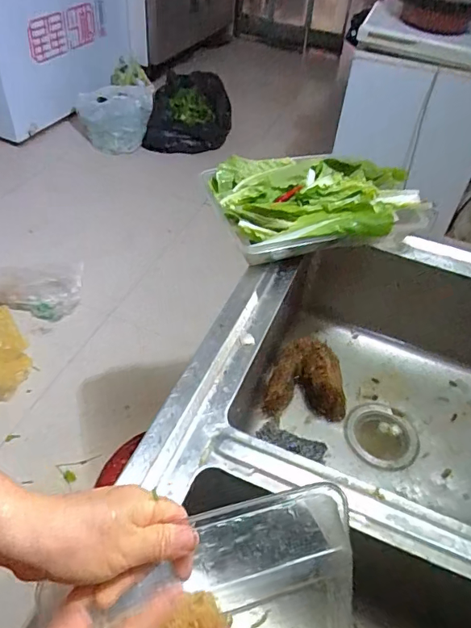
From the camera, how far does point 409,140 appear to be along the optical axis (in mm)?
1625

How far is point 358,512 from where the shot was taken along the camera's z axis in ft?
1.50

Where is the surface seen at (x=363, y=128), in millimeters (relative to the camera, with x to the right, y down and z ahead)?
(448, -649, 1654)

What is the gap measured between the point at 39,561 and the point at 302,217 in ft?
1.73

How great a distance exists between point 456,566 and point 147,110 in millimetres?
2264

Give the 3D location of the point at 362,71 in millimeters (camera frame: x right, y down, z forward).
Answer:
(415, -791, 1540)

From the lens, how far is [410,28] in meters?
1.43

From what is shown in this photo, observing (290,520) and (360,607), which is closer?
(290,520)

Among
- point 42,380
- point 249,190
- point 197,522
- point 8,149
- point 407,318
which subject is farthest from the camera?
point 8,149

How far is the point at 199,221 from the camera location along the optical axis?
197.4 cm

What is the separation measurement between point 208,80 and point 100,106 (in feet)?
1.83

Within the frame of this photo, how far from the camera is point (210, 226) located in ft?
6.37

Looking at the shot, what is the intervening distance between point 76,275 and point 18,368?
374mm

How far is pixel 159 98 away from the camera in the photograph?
2264mm

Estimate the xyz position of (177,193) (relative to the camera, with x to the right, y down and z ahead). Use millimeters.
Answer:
(-263, -542, 2119)

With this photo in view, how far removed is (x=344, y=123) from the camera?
1665 millimetres

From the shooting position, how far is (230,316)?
0.61 m

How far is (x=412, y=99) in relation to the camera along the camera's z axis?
5.082ft

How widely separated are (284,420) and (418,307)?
31.6cm

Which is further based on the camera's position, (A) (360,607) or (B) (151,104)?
(B) (151,104)

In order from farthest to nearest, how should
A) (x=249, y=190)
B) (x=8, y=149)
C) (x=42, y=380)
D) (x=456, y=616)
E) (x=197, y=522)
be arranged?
(x=8, y=149), (x=42, y=380), (x=249, y=190), (x=456, y=616), (x=197, y=522)

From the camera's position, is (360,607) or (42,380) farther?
(42,380)

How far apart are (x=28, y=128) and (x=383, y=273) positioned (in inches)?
78.75
